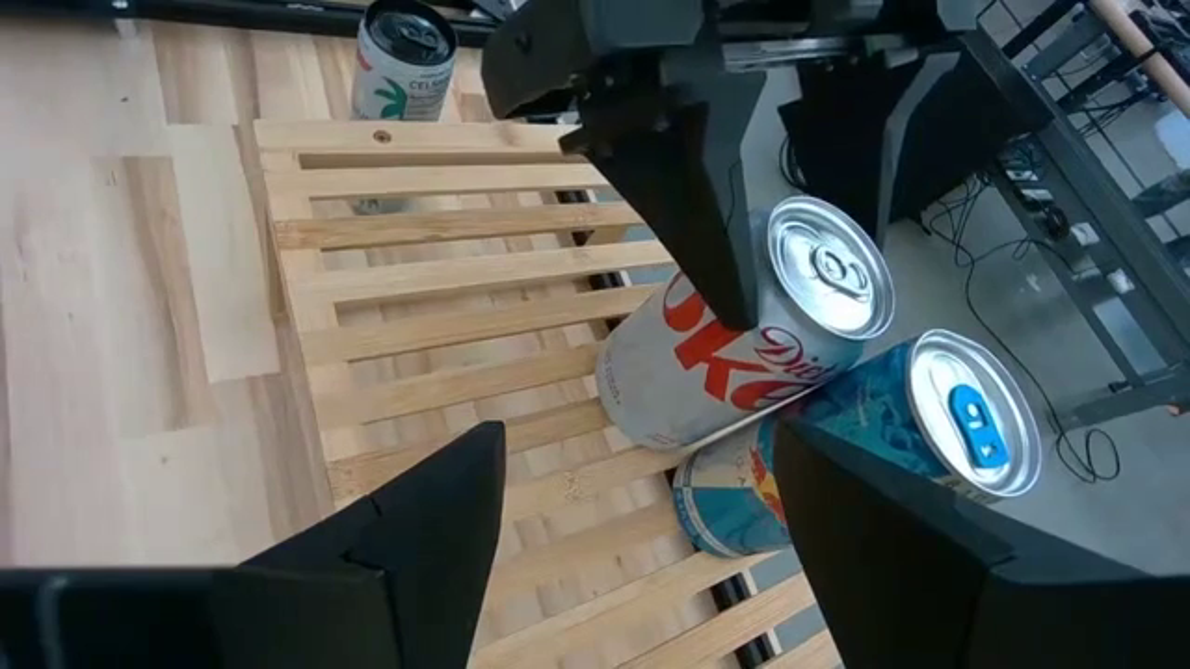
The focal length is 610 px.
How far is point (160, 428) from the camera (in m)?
0.35
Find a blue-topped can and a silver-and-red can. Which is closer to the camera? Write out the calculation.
Blue-topped can: at (926, 406), depth ≈ 17.3 cm
Silver-and-red can: at (688, 372), depth ≈ 22.4 cm
Compare the depths: 17.3 < 22.4
Closer: blue-topped can
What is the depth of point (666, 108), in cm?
14.6
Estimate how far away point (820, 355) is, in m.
0.19
